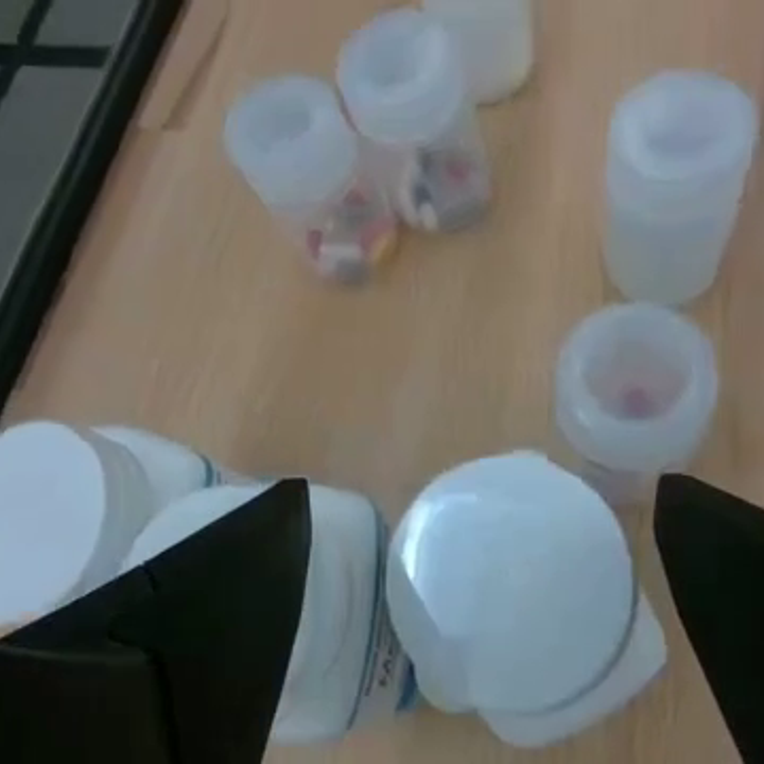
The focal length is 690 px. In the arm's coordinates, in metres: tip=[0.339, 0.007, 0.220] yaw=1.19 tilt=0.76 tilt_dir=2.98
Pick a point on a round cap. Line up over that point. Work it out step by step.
Round cap: at (508, 554)
Going straight down, the gripper lands at: (482, 510)
Offset right in the image ≈ 0.004 m
Offset up in the image ≈ -0.007 m
Image right, in the arm's axes = (cos(yaw), sin(yaw)) = (cos(1.19), sin(1.19)) = (0.372, 0.928)
Image up, in the arm's axes = (-sin(yaw), cos(yaw)) = (-0.928, 0.372)
Move = offset right · image right + offset up · image up = 0.004 · (0.372, 0.928) + (-0.007) · (-0.928, 0.372) = (0.008, 0.001) m
Target = tip + move = (0.339, 0.007) + (0.008, 0.001) = (0.347, 0.008) m
Distance to move = √(0.008² + 0.001²) = 0.008 m
Already lined up (within 0.02 m)? 0.008 < 0.02, so yes
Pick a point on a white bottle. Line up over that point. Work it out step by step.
White bottle: at (682, 124)
Going straight down, the gripper lands at: (482, 510)
Offset right in the image ≈ 0.047 m
Offset up in the image ≈ 0.091 m
Image right, in the arm's axes = (cos(yaw), sin(yaw)) = (cos(1.19), sin(1.19)) = (0.372, 0.928)
Image up, in the arm's axes = (-sin(yaw), cos(yaw)) = (-0.928, 0.372)
Move = offset right · image right + offset up · image up = 0.047 · (0.372, 0.928) + 0.091 · (-0.928, 0.372) = (-0.067, 0.077) m
Target = tip + move = (0.339, 0.007) + (-0.067, 0.077) = (0.272, 0.084) m
Distance to move = √((-0.067)² + 0.077²) = 0.102 m
Already lined up (within 0.02 m)? 0.102 ≥ 0.02, so no
